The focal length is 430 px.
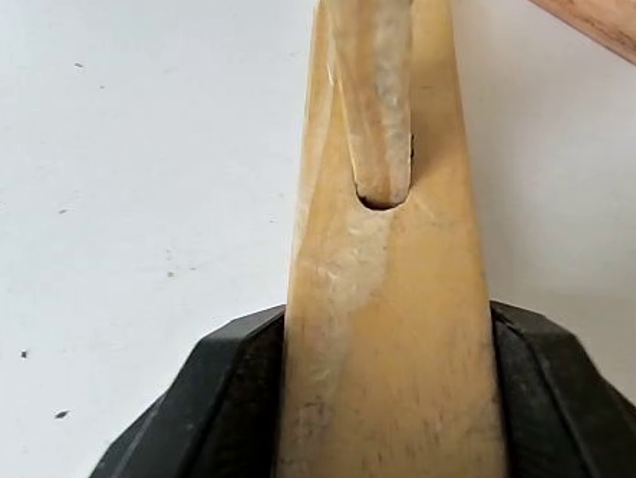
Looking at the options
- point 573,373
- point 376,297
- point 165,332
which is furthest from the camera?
point 165,332

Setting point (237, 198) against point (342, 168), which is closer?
point (342, 168)

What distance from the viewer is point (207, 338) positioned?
0.07 meters

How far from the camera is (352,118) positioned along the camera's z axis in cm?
7.4

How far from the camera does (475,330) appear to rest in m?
0.07

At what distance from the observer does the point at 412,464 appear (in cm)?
6.4

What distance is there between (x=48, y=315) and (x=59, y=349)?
0.038 ft

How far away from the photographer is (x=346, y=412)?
7.0cm

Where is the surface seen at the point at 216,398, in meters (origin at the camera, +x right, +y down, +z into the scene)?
(-0.014, 0.022, 0.061)

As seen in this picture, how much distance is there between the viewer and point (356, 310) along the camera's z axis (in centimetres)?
7.9

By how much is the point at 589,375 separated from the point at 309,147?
7.5 cm

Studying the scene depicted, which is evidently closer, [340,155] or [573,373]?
[573,373]

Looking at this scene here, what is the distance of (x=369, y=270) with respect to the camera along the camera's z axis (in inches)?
3.27

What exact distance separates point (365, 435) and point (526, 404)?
0.03 m

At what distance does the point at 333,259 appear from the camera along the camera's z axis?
0.09 m

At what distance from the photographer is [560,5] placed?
174 mm

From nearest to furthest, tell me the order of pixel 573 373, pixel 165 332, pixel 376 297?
pixel 573 373 → pixel 376 297 → pixel 165 332

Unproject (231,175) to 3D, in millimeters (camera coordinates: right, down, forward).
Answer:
(-27, -20, 148)

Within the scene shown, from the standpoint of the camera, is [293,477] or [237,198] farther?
[237,198]

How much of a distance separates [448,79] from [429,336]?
0.07 metres

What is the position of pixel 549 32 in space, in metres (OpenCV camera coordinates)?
(0.092, -0.082, 0.172)

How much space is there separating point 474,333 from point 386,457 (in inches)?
1.02
